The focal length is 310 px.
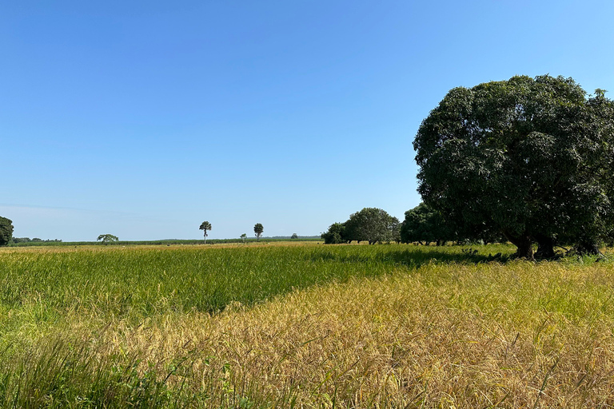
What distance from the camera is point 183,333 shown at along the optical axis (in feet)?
16.2

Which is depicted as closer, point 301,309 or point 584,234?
point 301,309

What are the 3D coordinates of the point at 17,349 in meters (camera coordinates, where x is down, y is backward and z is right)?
(1.87, -4.02, -3.74)

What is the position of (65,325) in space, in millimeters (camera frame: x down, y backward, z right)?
(2268, -5840, -4529)

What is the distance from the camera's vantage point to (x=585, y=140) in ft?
48.6

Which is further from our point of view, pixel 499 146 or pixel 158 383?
pixel 499 146

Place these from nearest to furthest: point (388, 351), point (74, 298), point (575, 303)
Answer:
point (388, 351)
point (575, 303)
point (74, 298)

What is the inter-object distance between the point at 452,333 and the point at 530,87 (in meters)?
18.2

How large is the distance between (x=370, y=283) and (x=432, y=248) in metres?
19.8

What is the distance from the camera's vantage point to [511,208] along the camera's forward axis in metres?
14.5

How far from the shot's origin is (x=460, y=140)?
51.6 feet

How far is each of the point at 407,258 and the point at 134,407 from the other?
52.9 ft

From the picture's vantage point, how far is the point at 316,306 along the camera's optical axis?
651 centimetres

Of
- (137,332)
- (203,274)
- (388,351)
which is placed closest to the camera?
(388,351)

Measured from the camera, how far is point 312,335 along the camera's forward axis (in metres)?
4.38

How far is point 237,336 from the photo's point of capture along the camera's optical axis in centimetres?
453

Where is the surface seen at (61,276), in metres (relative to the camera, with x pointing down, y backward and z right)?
(2.45, -10.58, -8.34)

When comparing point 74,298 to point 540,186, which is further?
point 540,186

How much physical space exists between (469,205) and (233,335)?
14.6 metres

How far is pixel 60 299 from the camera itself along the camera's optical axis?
809 centimetres

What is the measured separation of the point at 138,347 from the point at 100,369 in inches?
31.8

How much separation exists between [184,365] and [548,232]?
18143mm

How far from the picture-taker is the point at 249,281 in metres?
9.99
